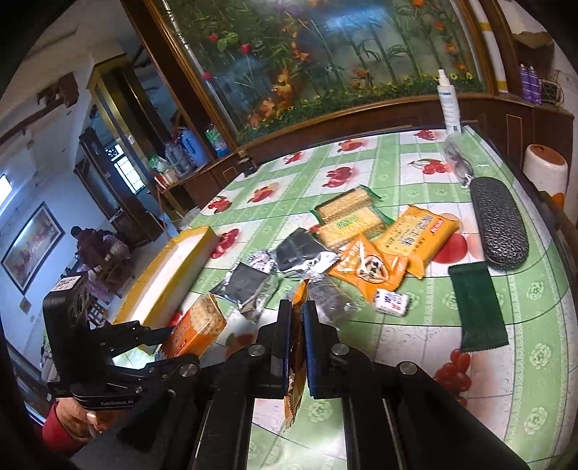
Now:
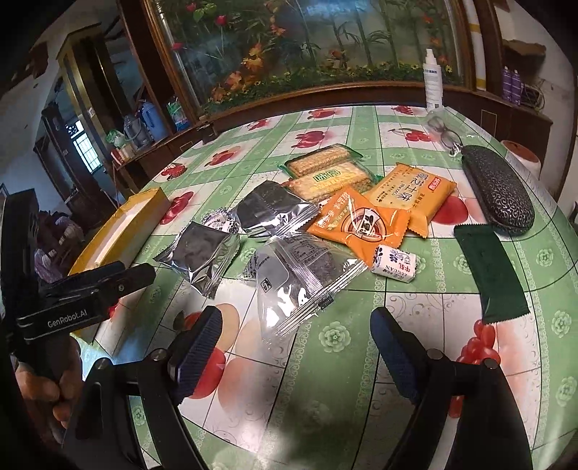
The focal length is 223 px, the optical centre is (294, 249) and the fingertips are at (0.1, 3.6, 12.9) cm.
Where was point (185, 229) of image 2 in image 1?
[234, 267]
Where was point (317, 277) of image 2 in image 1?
[327, 314]
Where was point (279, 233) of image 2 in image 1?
[307, 275]
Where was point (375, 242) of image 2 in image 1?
[378, 283]
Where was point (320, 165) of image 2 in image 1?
[343, 210]
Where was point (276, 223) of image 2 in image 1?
[304, 268]
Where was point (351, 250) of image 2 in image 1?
[359, 290]
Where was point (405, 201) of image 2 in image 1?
[407, 247]
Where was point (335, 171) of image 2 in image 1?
[354, 217]
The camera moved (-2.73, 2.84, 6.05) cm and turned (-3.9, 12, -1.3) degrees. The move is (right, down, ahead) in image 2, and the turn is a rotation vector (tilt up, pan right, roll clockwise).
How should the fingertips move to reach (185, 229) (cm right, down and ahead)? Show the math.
In image 1: (234, 267)
Lens distortion: too large to triangulate
Depth by eye: about 24.0 cm
Right of the camera: about -12.9 cm
Down from the camera: about -2.4 cm
From the fingertips = (right, down, depth) - fingertips = (-12.9, -2.4, 24.0) - (0.1, 3.6, 12.9) = (-13.0, -6.0, 11.1) cm
Between the fingers? no
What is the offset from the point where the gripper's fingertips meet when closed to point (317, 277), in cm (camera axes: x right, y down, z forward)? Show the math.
In image 1: (327, 314)
Lens distortion: small
Without the rotation = (327, 314) rotated by (3.9, -12, 1.3) degrees = (279, 298)
Shift in x = 279 - 317 = -38 px
Pixels from centre = 279 - 294 = -15 px
Depth = (focal length * move right - pixels from centre * move ahead) / shift = (223 * (-2.73) - (-15) * 6.05) / (-38) = (-608.79 - (-90.75)) / (-38) = -518.04 / (-38) = 13.6 cm
Right of the camera = (x - centre x) * depth / focal length = (317 - 294) * 13.6 / 223 = 1.4 cm
Down from the camera = (y - centre y) * depth / focal length = (277 - 249) * 13.6 / 223 = 1.7 cm
From the fingertips = (right, down, depth) - fingertips = (1.4, 1.7, 13.6) - (0.1, 3.6, 12.9) = (1.3, -1.9, 0.7) cm
Between the fingers? maybe
